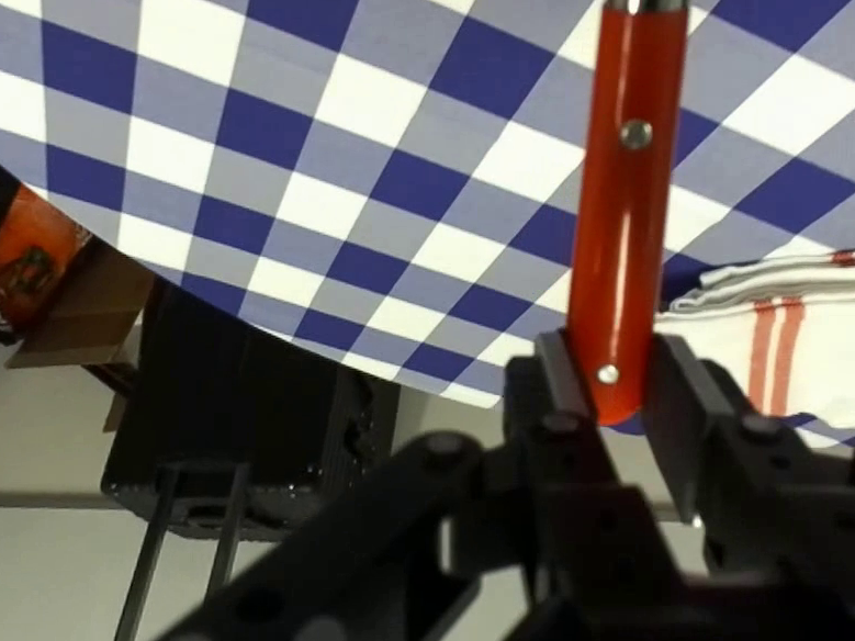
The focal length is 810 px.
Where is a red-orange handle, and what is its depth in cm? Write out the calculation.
Pixel: (618, 250)
Opposite edges: (579, 209), (664, 218)
Span in pixels = √((664 - 579)² + (218 - 209)²) = 85 px
Physical span ≈ 1.6 cm
Depth = focal length × physical span / span in pixels = 810 × 1.6 / 85 = 15.2 cm
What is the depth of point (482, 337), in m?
0.522
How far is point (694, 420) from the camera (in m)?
0.141
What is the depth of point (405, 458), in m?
0.116
